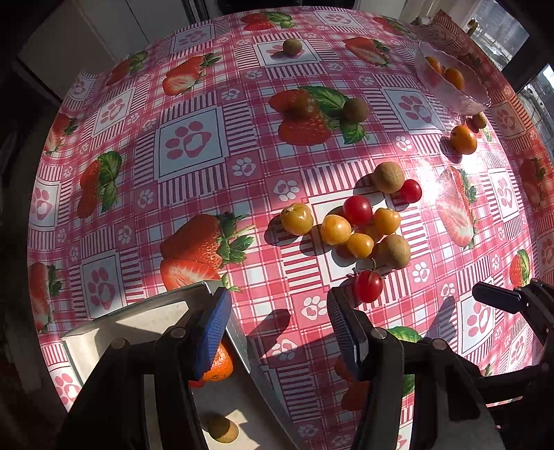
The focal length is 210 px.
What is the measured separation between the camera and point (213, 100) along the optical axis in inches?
7.31

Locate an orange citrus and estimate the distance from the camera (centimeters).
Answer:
(221, 363), 12.0 centimeters

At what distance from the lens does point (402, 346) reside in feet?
0.206

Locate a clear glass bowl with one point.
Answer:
(461, 100)

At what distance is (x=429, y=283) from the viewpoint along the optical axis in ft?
0.499

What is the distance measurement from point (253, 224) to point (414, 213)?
0.462ft

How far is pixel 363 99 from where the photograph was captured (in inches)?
7.19

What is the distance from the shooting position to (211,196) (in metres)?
0.170

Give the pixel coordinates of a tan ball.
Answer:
(223, 428)

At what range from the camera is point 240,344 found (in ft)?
0.416

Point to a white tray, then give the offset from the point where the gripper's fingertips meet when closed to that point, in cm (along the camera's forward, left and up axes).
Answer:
(138,322), offset (2.2, 12.7, -4.3)

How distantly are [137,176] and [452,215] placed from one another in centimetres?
31.6

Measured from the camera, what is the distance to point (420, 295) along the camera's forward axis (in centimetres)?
15.1

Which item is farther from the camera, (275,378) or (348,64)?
(348,64)

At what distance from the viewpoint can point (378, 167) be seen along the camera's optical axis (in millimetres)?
150

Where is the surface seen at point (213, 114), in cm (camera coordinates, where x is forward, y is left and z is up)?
(18.3, 6.6, 12.3)

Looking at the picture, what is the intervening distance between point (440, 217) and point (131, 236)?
0.293 m

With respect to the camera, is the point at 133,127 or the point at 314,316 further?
the point at 133,127

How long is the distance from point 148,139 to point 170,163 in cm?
5.3

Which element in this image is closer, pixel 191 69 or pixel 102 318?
pixel 102 318

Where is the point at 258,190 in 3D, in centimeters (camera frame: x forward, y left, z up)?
(16.9, 1.6, 3.7)
